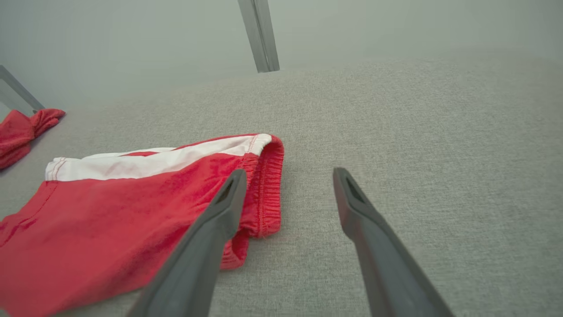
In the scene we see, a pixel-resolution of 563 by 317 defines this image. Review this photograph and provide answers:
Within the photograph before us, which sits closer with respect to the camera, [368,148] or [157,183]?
[157,183]

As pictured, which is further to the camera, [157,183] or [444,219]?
[157,183]

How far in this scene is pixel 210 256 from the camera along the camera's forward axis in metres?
0.07

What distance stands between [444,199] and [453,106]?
0.448 feet

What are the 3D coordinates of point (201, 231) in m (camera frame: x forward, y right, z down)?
(0.072, -0.027, 0.025)

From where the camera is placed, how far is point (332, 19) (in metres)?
0.58

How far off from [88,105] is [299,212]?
1.763ft

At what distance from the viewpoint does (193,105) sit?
13.74 inches

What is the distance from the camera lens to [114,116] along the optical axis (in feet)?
1.25

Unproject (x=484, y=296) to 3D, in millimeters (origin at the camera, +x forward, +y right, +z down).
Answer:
(132, 131, 90)

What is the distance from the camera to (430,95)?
0.876 feet

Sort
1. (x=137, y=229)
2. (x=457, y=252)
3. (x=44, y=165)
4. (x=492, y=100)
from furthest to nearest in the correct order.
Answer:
(x=44, y=165)
(x=492, y=100)
(x=137, y=229)
(x=457, y=252)

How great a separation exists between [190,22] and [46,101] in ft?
2.61

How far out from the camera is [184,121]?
0.32 meters

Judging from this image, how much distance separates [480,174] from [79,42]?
3.447ft

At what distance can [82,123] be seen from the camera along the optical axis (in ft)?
1.27

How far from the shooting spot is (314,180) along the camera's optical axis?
0.680ft

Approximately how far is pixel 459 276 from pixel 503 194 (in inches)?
3.29

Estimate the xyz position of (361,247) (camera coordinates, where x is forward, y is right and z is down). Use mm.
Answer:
(74, 28, 31)

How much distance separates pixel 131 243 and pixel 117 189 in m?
0.06

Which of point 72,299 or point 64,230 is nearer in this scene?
point 72,299

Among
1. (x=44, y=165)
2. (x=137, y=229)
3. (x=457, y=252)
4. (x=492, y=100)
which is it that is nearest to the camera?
(x=457, y=252)

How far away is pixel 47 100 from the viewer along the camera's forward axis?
873mm
